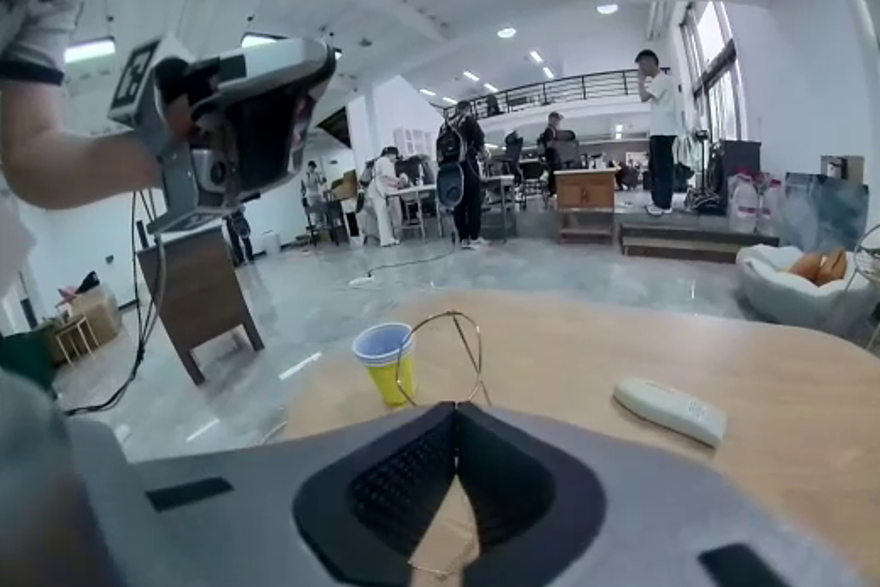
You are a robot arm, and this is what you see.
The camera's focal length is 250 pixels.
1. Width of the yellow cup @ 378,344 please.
5.3cm
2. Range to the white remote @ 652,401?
20.9cm
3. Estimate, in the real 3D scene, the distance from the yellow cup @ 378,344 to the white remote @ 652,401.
31.7cm
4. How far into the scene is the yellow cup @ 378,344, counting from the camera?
30.5cm
